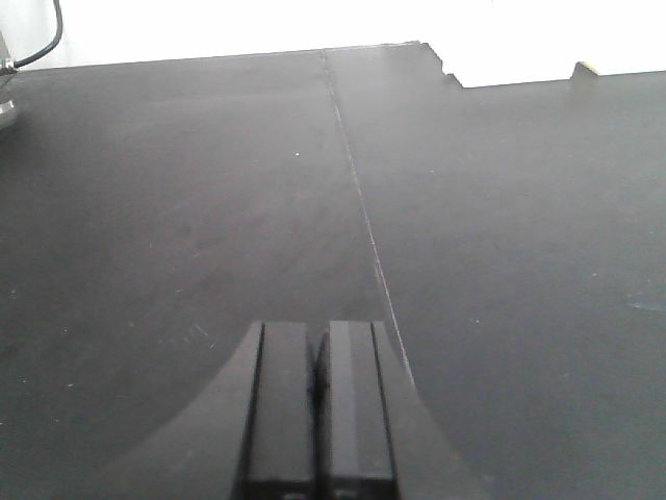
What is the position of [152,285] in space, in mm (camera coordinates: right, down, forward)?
(-112, 39, 343)

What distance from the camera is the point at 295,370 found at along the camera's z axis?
3.70 inches

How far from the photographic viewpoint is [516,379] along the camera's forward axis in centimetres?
27.0

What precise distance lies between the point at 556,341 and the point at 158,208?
1.025 feet

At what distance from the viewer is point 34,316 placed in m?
0.338

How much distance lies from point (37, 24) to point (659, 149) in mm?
772

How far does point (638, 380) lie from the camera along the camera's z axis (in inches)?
10.59

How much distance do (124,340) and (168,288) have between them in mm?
45

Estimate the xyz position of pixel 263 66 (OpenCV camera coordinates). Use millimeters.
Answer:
(-82, -231, 738)

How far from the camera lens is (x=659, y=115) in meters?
0.527

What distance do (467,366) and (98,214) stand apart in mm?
318

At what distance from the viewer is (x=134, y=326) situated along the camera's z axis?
1.043 feet

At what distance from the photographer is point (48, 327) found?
0.326 m

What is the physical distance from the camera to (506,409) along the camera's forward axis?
25.7cm

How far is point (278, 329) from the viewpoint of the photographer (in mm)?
106

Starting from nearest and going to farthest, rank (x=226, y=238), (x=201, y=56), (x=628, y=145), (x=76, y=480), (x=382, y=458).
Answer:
(x=382, y=458) < (x=76, y=480) < (x=226, y=238) < (x=628, y=145) < (x=201, y=56)

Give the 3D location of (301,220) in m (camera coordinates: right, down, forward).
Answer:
(-0.015, -0.005, 0.400)

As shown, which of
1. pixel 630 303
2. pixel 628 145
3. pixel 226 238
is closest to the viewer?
pixel 630 303

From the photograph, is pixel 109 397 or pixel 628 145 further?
pixel 628 145

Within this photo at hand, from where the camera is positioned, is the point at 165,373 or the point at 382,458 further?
the point at 165,373

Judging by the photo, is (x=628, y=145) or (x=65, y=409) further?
(x=628, y=145)

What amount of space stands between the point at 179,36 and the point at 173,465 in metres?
0.783

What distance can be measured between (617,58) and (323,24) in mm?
399
